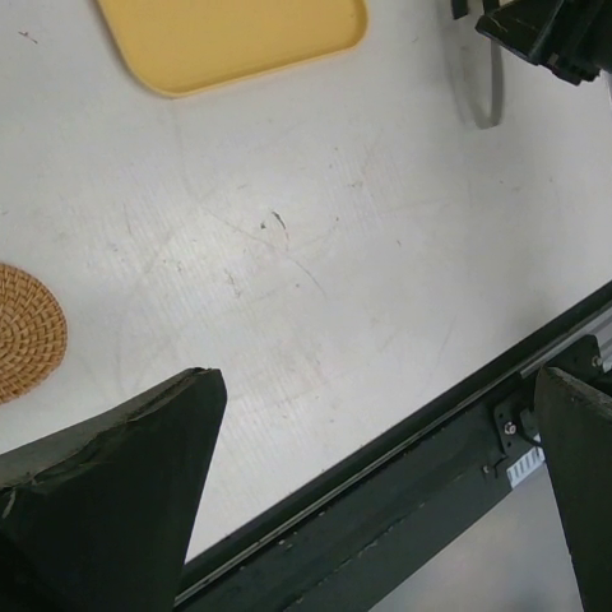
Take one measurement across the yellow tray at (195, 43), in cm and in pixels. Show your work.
Physical size ≈ 19.0 cm
Edge pixels: (119, 48), (347, 48)
Apparent size = 347 - 119 = 228 px
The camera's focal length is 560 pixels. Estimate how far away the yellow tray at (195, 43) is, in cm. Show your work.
Distance from the camera = focal length × physical size / apparent size = 560 × 19.0 / 228 = 46.7 cm
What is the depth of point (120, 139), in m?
0.41
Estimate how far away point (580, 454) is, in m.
0.12
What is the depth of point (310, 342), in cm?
50.5
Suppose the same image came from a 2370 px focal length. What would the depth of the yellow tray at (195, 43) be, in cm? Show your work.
Distance from the camera = focal length × physical size / apparent size = 2370 × 19.0 / 228 = 197.5 cm
